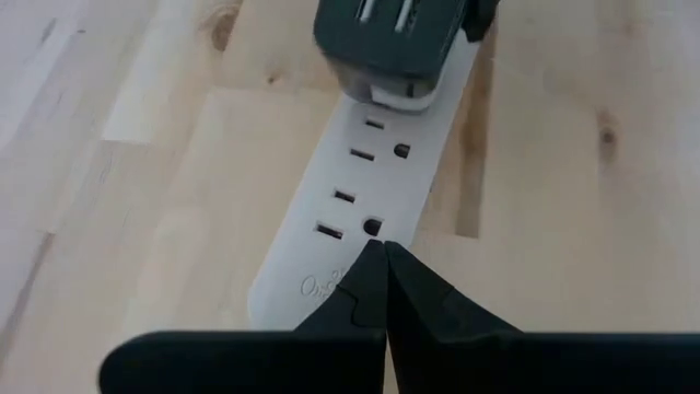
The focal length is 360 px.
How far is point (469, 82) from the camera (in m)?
0.134
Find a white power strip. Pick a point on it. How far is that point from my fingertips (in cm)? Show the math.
Where the fingertips would meet: pixel (385, 262), depth ≈ 11.0 cm
White power strip: pixel (363, 190), depth ≈ 11.2 cm
Ahead = object depth − fingertip depth = 11.2 − 11.0 = 0.2 cm
Right of the fingertips ≈ -0.7 cm
Down from the fingertips ≈ -2.2 cm
Total distance = √(ahead² + right² + down²) = √(0.2² + (-0.7)² + (-2.2)²) = 2.3 cm
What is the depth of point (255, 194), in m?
0.119
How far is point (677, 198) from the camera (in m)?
0.119
